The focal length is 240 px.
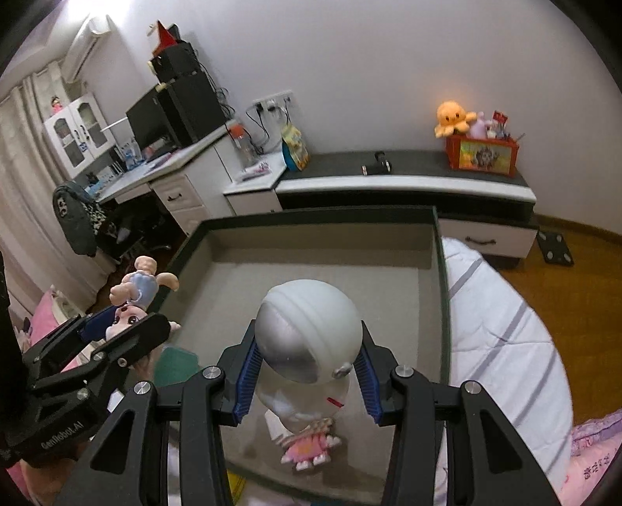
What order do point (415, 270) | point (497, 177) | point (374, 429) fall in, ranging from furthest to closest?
point (497, 177)
point (415, 270)
point (374, 429)

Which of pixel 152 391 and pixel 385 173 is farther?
pixel 385 173

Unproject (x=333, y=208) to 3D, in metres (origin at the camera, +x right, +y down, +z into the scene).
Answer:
(0.022, -0.043, 0.234)

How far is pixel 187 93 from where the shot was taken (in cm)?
88.2

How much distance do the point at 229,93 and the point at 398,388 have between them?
4.837ft

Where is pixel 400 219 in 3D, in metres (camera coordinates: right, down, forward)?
(0.083, -0.032, 0.213)

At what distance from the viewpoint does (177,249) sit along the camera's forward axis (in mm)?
1700

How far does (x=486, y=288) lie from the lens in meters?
0.18

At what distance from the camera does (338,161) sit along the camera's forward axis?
1122 mm

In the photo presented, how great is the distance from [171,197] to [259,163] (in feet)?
1.64

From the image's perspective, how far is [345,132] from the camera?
3.666 feet

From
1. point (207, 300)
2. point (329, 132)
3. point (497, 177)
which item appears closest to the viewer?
point (207, 300)

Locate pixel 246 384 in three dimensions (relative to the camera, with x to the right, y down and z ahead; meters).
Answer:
(-0.022, 0.043, 0.070)

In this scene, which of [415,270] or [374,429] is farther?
[415,270]

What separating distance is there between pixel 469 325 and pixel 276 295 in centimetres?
16.9

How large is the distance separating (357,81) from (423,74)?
0.31 meters

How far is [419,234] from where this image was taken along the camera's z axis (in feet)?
0.70

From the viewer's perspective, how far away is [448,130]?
76.3 cm

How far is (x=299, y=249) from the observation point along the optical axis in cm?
27.7

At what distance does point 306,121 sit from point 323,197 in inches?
18.50

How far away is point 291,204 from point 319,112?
1.654ft

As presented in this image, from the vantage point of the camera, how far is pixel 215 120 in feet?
3.56

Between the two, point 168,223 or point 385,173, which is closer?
point 385,173
